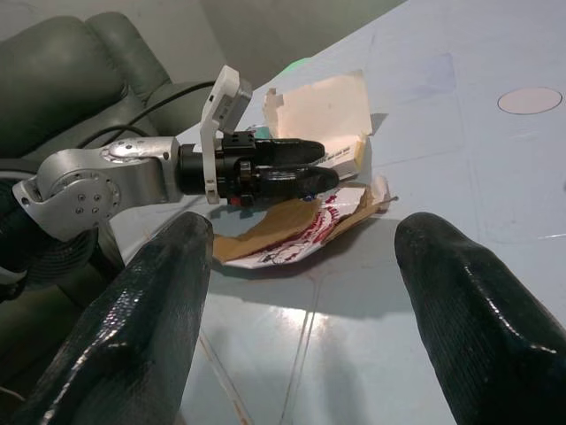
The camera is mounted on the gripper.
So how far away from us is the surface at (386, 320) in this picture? The camera is 22.1cm from the surface at (386, 320).
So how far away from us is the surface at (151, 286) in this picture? The camera is 6.6cm from the surface at (151, 286).
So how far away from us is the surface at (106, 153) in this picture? The camera is 30.5cm from the surface at (106, 153).
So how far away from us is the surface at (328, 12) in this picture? The camera is 97.3cm from the surface at (328, 12).
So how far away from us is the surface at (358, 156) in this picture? The camera is 33.8cm from the surface at (358, 156).
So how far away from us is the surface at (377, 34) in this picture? The camera is 60.7cm from the surface at (377, 34).
